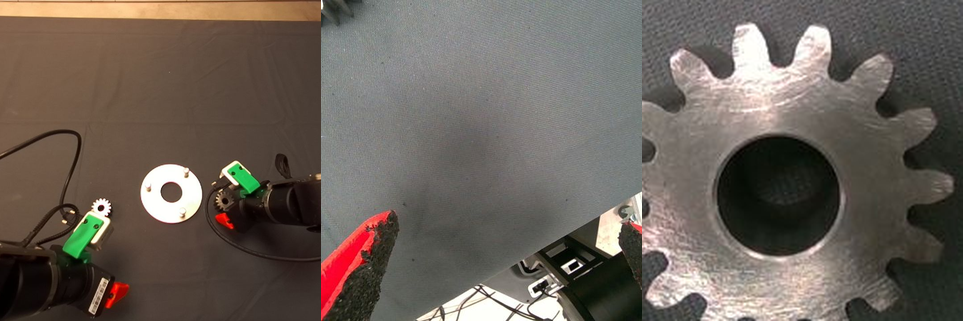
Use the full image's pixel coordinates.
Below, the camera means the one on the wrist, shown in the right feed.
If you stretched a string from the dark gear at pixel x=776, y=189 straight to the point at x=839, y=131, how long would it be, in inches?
1.1 inches.

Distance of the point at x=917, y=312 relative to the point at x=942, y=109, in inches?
1.3 inches.

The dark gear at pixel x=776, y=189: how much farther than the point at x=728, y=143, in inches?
0.9 inches.

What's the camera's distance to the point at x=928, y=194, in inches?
3.0 inches.

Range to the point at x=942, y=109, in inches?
3.9 inches.

